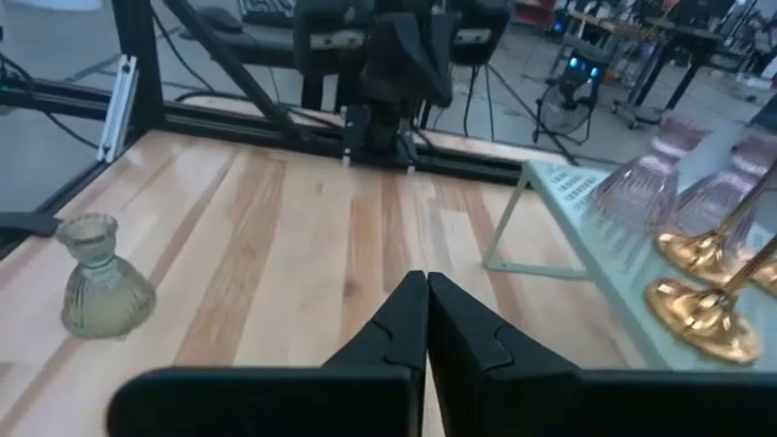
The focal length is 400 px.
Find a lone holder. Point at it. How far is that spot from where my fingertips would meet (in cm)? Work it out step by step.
Where the fingertips would meet: at (428, 288), depth ≈ 10.9 cm
Lone holder: at (105, 279), depth ≈ 30.7 cm
Forward = object depth - fingertip depth = 30.7 - 10.9 = 19.8 cm
Right of the fingertips ≈ -23.5 cm
Down from the fingertips ≈ 2.8 cm
Straight-line distance = sqrt(forward^2 + right^2 + down^2) = sqrt(19.8^2 + (-23.5)^2 + 2.8^2) = 30.9 cm
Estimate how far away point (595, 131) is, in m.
3.553
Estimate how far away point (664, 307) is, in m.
0.244
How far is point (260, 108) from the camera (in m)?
0.580
